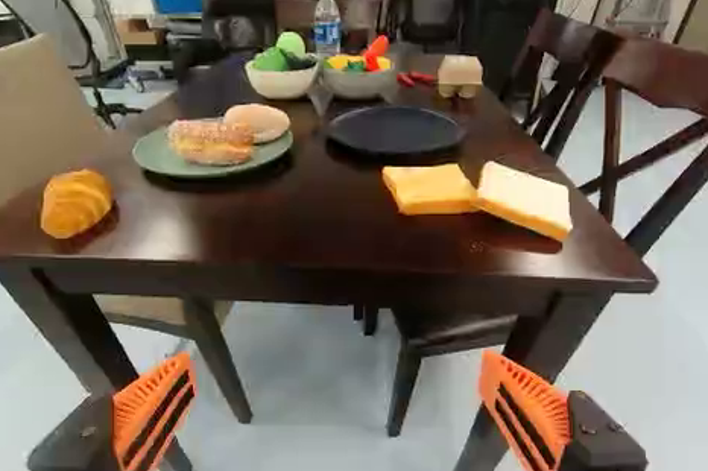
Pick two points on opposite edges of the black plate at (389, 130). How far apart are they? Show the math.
Physical span ≈ 24.3 cm
Endpoints: (327, 130), (462, 130)
Span in pixels = 462 − 327 = 135 px
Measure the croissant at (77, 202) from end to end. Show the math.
Physical span ≈ 7.9 cm
Endpoints: (77, 170), (77, 236)
Span in pixels = 236 − 170 = 66 px
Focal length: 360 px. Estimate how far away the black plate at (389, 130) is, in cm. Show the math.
Distance from the camera = focal length × physical span / span in pixels = 360 × 24.3 / 135 = 64.8 cm
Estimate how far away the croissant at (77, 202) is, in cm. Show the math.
Distance from the camera = focal length × physical span / span in pixels = 360 × 7.9 / 66 = 43.1 cm
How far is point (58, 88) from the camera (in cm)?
81.2
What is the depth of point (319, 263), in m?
0.378
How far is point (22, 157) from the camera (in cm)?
73.4
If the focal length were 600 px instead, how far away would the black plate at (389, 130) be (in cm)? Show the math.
Distance from the camera = focal length × physical span / span in pixels = 600 × 24.3 / 135 = 108.0 cm
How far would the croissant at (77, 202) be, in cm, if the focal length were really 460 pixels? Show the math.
Distance from the camera = focal length × physical span / span in pixels = 460 × 7.9 / 66 = 55.1 cm
